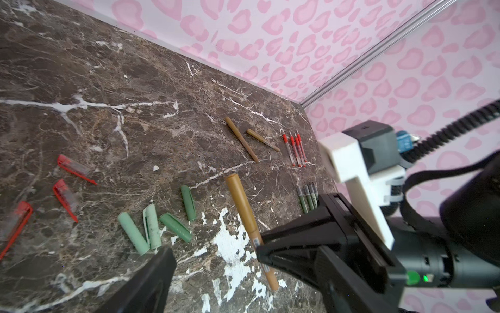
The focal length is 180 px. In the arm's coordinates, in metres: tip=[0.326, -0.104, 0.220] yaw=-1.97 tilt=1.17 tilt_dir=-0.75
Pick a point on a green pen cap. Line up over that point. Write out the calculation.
Green pen cap: at (170, 222)
Going straight down, the gripper lands at: (139, 271)
Gap right in the image ≈ 0.025 m
Gap up in the image ≈ 0.060 m
Image right, in the arm's axes = (cos(yaw), sin(yaw)) = (cos(-1.97), sin(-1.97)) = (-0.389, -0.921)
Image up, in the arm's axes = (-sin(yaw), cos(yaw)) = (0.921, -0.389)
Move = gap right × image right + gap up × image up = 0.025 × (-0.389, -0.921) + 0.060 × (0.921, -0.389) = (0.046, -0.046) m
Goal = tip + move = (0.326, -0.104) + (0.046, -0.046) = (0.372, -0.150) m
Length of the move = √(0.046² + (-0.046)²) = 0.065 m
Lined up before moving (within 0.02 m)? 0.065 ≥ 0.02, so no
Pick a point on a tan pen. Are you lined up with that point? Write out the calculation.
Tan pen: at (250, 132)
Going straight down, the gripper lands at: (139, 271)
Gap right in the image ≈ 0.192 m
Gap up in the image ≈ 0.316 m
Image right, in the arm's axes = (cos(yaw), sin(yaw)) = (cos(-1.97), sin(-1.97)) = (-0.389, -0.921)
Image up, in the arm's axes = (-sin(yaw), cos(yaw)) = (0.921, -0.389)
Move = gap right × image right + gap up × image up = 0.192 × (-0.389, -0.921) + 0.316 × (0.921, -0.389) = (0.216, -0.300) m
Goal = tip + move = (0.326, -0.104) + (0.216, -0.300) = (0.542, -0.404) m
Length of the move = √(0.216² + (-0.300)²) = 0.370 m
Lined up (within 0.02 m)? 0.370 ≥ 0.02, so no
